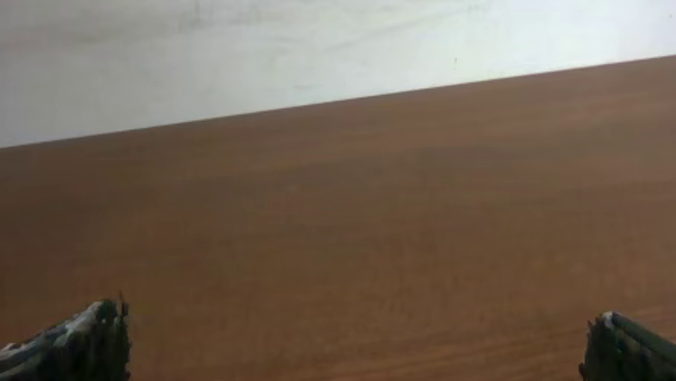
Which sits in front relative to the camera, point 533,323 or point 462,258?
point 533,323
Estimate how far from the lens point 47,215 is.
49.6 cm
which is deeper point 87,195 or point 571,192
point 87,195
Between point 533,323 and point 395,52, what's the distance?
38.4 cm
Say the depth of point 395,52.
58.7 cm
Give the 3D distance separating point 512,308 and point 462,258.
5.5 cm
How far from the camera would you say point 512,308 is?
31.1 cm
how far is point 87,195 from point 47,215 in real life
3.9 cm
